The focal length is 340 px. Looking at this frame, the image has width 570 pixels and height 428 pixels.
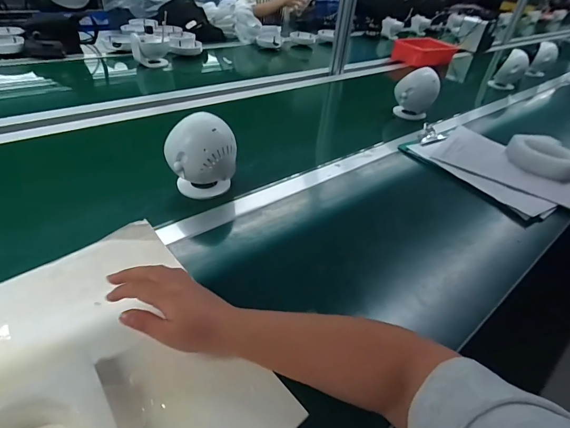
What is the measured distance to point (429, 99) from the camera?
0.932 m

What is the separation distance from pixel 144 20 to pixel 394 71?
110.4 cm

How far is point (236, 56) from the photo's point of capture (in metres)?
1.550

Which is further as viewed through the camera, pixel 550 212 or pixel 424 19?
pixel 424 19

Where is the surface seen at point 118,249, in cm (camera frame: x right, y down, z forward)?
(-22.7, 4.8, 46.1)

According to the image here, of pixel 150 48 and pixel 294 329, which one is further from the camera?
pixel 150 48

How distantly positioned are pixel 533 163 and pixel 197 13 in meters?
1.354

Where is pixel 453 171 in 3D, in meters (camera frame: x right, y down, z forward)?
(0.353, -0.089, 0.709)

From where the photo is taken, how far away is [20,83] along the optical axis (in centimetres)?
104.2

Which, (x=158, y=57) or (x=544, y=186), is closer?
(x=544, y=186)

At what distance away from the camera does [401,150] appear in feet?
2.630

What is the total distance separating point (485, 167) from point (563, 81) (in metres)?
1.213

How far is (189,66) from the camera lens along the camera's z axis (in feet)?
4.633

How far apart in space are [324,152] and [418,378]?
123.0 centimetres

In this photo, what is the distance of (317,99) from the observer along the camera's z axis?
1.333 m

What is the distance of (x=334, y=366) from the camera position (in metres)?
0.330

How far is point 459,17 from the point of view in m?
2.163

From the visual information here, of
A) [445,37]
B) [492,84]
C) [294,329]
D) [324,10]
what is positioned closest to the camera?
[294,329]

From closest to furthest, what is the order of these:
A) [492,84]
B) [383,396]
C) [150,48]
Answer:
1. [383,396]
2. [150,48]
3. [492,84]

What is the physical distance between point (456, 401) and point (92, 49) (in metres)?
1.463

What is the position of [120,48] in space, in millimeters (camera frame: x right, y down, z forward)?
(-577, -581, 1191)

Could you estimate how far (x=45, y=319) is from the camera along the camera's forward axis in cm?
38.4

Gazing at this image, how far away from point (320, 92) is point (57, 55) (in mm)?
885
